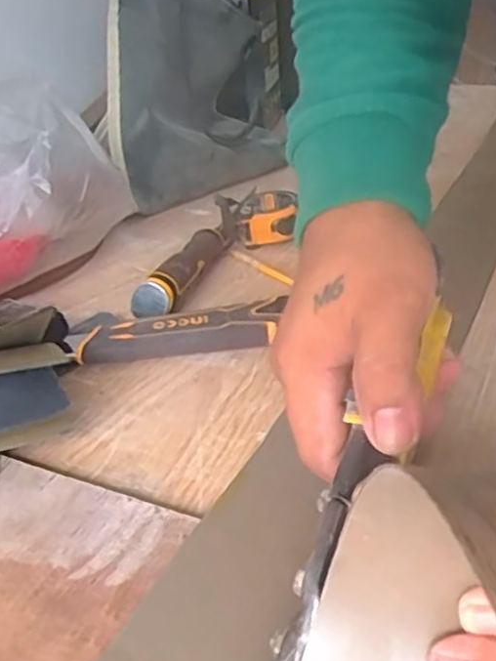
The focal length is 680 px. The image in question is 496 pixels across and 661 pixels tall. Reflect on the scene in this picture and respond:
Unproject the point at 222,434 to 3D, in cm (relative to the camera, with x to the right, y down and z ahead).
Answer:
(-1.5, 6.0, 39.6)

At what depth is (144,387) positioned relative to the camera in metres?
0.44

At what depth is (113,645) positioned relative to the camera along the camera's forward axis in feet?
0.88

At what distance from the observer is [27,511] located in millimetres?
336

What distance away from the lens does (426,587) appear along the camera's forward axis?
215mm

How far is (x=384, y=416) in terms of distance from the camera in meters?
0.25

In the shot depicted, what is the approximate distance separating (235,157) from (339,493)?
55.2 cm

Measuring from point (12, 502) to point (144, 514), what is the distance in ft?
0.23

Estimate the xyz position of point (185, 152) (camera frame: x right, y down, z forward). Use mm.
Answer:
(-65, -186, 703)

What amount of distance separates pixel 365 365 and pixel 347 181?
9.5 cm

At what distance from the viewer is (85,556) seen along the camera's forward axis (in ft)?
1.02

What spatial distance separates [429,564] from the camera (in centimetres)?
21.1

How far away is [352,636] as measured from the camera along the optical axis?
0.728ft

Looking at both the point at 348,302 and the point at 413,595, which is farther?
the point at 348,302

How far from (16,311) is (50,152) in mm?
121

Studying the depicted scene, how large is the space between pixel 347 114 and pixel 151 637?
238 mm

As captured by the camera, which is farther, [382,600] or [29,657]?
[29,657]

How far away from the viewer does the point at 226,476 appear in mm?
366

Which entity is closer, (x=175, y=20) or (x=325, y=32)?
(x=325, y=32)

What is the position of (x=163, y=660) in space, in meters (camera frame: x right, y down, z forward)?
(-0.032, 0.124, 0.259)

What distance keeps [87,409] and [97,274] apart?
0.659 feet

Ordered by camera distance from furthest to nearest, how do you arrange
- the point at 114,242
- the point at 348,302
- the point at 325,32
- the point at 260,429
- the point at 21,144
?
the point at 114,242 → the point at 21,144 → the point at 260,429 → the point at 325,32 → the point at 348,302

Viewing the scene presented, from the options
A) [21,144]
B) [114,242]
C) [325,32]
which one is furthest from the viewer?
[114,242]
